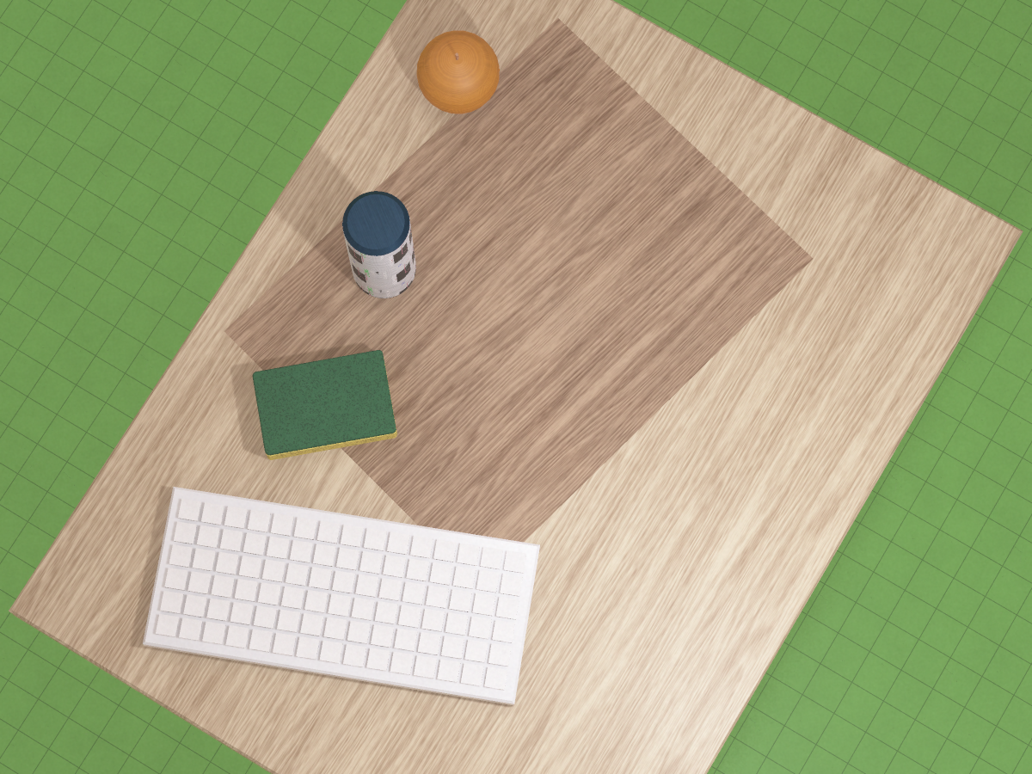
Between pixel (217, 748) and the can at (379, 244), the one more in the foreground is the can at (379, 244).
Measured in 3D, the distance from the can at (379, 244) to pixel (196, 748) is 1.00 m.
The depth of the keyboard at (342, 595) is 2.14 m.
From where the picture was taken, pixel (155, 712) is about 2.92 m away.
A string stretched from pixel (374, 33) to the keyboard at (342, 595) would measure 1.12 m.
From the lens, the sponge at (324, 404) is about 2.17 m away.
